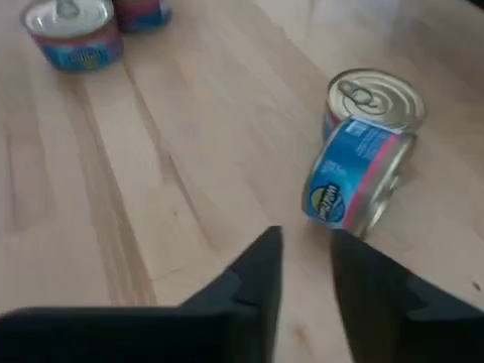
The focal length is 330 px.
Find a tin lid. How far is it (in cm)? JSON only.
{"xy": [370, 95], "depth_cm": 28.3}
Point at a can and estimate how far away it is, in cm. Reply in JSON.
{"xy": [70, 25], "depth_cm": 31.7}
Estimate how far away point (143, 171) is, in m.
0.272
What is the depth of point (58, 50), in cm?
31.7
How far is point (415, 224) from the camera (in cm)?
25.9
